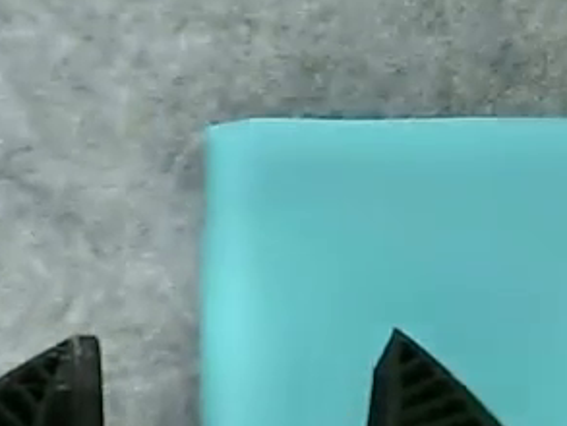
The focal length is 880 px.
Is it the case that the point at <420, 411> lies farther from the camera than the point at <341, 78>? no
Let me know the depth of the point at <480, 374>. [inches] Just the number. 7.8
depth from camera for the point at <161, 103>
[inches] Just the number. 7.0
Work out how far the point at <161, 103> is from the point at <117, 39>. [inches] Just the number. 0.6
Work out how far the point at <420, 411> is from the point at <60, 206>. [inches] Just the number. 3.6
How far apart are the point at <341, 78> and the point at <480, 374> in real space, point to point? [inches] Just the number. 2.7
